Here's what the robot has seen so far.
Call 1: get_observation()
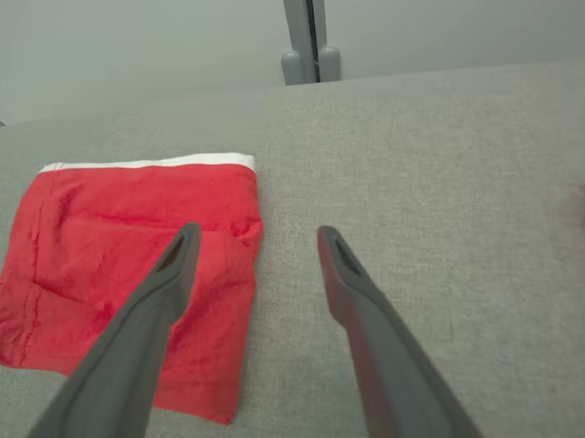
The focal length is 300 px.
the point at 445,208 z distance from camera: 8.2 in
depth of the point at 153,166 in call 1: 8.2 in
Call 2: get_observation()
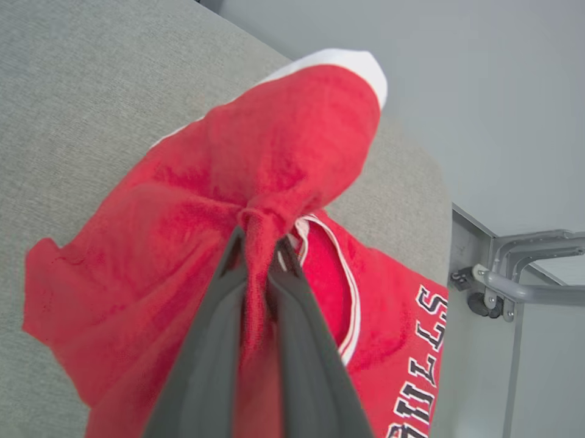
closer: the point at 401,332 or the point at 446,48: the point at 401,332
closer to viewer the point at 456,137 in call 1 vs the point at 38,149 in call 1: the point at 456,137 in call 1
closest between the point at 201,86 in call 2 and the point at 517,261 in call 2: the point at 201,86 in call 2
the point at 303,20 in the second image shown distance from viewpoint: 20.7 in
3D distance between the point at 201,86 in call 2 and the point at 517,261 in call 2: 39.6 in
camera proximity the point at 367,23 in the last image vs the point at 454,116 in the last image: the point at 367,23 in the last image
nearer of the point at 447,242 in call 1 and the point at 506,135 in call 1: the point at 447,242 in call 1
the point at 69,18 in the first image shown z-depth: 20.9 in
